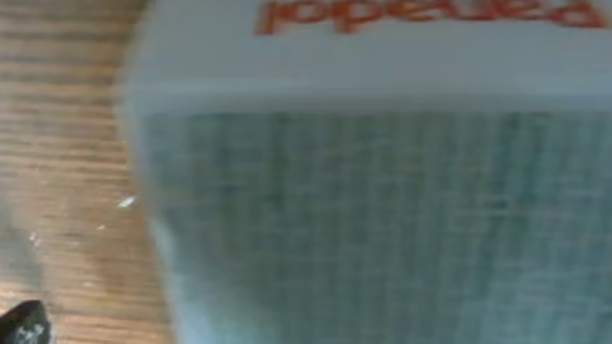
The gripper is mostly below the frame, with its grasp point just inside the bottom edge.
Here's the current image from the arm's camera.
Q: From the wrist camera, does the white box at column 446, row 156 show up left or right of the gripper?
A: Right
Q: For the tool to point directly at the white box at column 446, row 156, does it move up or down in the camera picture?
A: Up
